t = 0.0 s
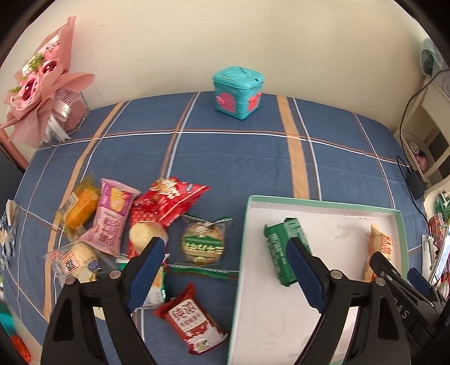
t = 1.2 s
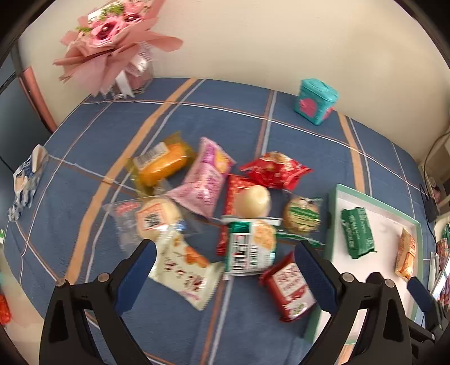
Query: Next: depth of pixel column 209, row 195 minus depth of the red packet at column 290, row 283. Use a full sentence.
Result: Relative to the camera, pixel column 209, row 195 is deeper than the red packet at column 290, row 283 by 1.9 in.
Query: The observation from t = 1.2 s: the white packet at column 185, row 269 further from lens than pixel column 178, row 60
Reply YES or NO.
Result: NO
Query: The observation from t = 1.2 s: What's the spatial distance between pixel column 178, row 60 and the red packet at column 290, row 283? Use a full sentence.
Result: The Euclidean distance from pixel column 178, row 60 to the red packet at column 290, row 283 measures 24.1 in.
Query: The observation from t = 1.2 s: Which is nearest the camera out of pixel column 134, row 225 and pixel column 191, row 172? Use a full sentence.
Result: Between pixel column 134, row 225 and pixel column 191, row 172, the lens is nearest to pixel column 134, row 225.
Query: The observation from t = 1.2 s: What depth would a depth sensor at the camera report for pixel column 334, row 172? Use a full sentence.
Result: Pixel column 334, row 172 has a depth from the camera of 10.6 in.
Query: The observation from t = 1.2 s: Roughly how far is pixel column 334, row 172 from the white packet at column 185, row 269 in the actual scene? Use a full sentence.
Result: The distance separating pixel column 334, row 172 and the white packet at column 185, row 269 is roughly 11.3 in.
